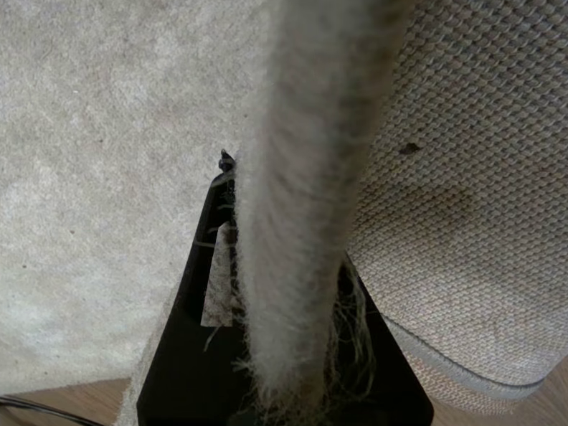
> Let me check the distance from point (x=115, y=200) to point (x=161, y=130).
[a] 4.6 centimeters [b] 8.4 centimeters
[b]
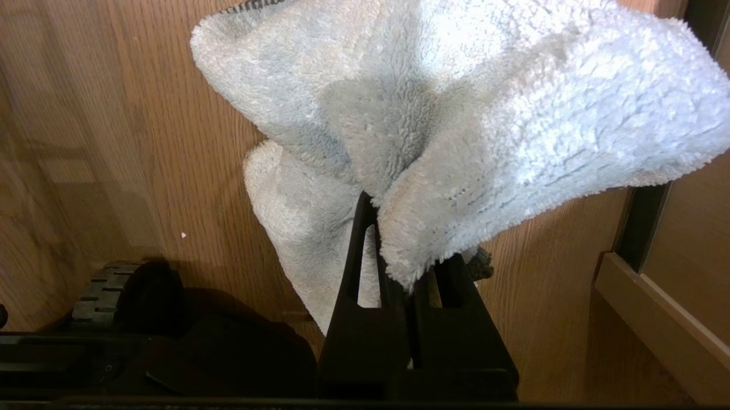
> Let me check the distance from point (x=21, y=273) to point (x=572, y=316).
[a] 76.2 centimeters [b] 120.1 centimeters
[a]
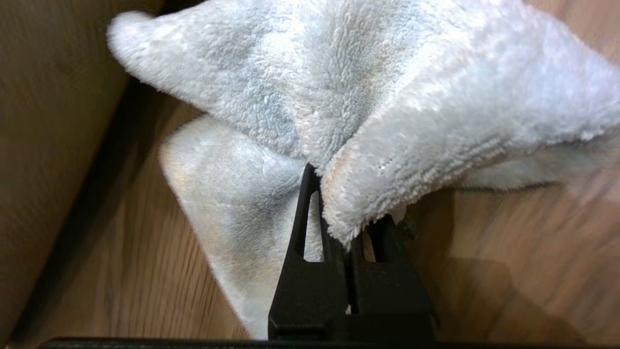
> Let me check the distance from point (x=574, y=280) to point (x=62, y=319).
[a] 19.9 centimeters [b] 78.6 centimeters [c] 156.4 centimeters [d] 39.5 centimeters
[d]
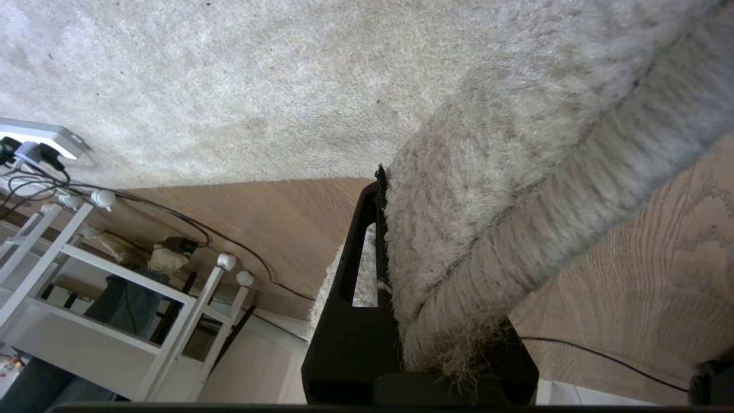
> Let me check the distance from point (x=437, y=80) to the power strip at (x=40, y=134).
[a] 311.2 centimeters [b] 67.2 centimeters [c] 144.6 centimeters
[b]
